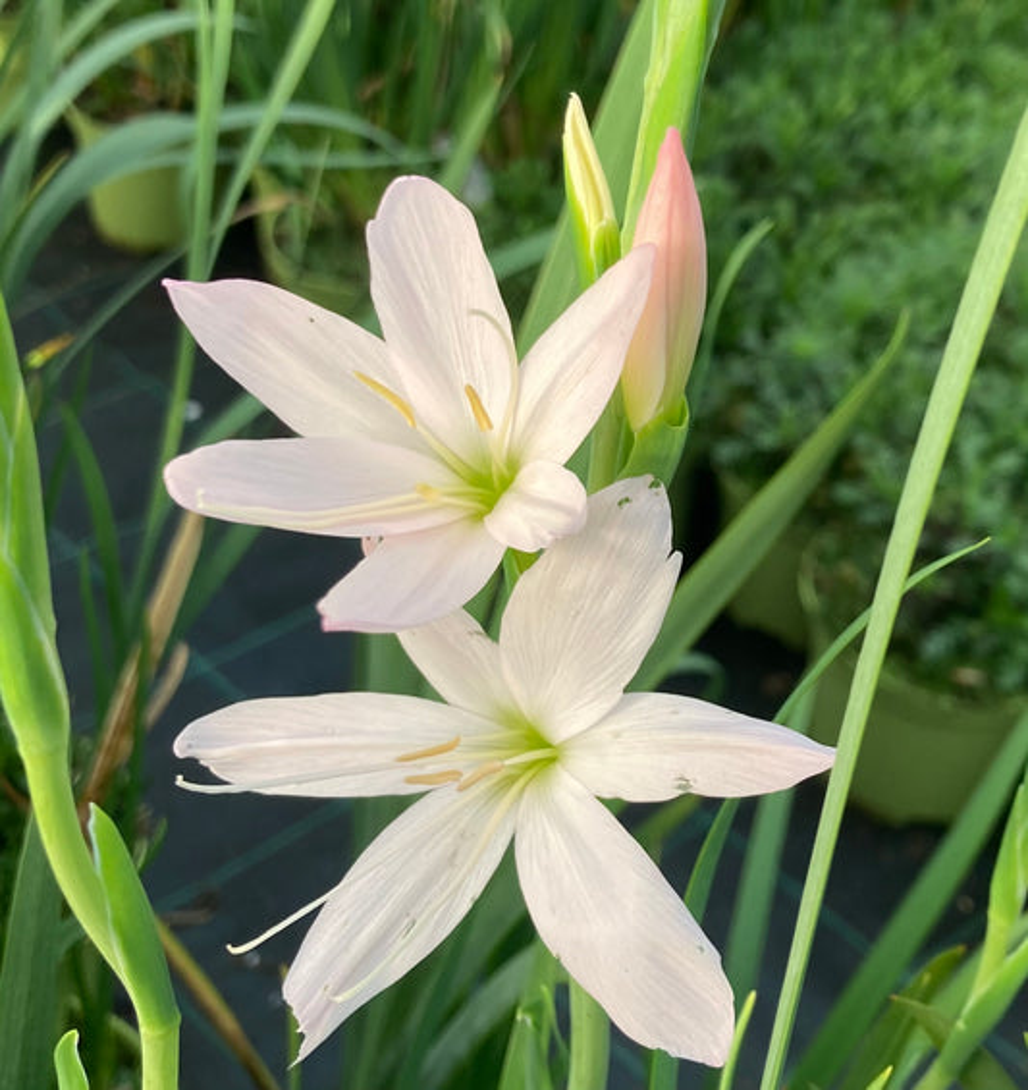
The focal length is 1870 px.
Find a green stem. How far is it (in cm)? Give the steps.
Position in the image: (93, 901)
Edges: (27, 747), (170, 1087)
Apparent span = sqrt((170 - 27)^2 + (1087 - 747)^2) = 369 px
Real span: about 3.4 cm
Depth = focal length * real span / apparent span = 1870 * 3.4 / 369 = 17.2 cm
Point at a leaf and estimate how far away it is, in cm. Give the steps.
Position in the image: (755, 529)
Edges: (631, 687), (901, 325)
Apparent span = sqrt((901 - 631)^2 + (687 - 325)^2) = 452 px
Real span: about 6.5 cm
Depth = focal length * real span / apparent span = 1870 * 6.5 / 452 = 26.9 cm
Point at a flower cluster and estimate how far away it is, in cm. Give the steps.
Position in the image: (514, 693)
Edges: (390, 191), (637, 1040)
Apparent span = sqrt((637 - 390)^2 + (1040 - 191)^2) = 884 px
Real span: about 8.7 cm
Depth = focal length * real span / apparent span = 1870 * 8.7 / 884 = 18.4 cm
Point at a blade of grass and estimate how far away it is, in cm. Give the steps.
Position in the image: (780, 809)
Edges: (730, 979), (957, 550)
Apparent span = sqrt((957 - 730)^2 + (979 - 550)^2) = 485 px
Real span: about 7.6 cm
Depth = focal length * real span / apparent span = 1870 * 7.6 / 485 = 29.3 cm
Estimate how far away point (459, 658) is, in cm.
19.2
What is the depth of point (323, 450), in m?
0.18
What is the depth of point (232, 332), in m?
0.18
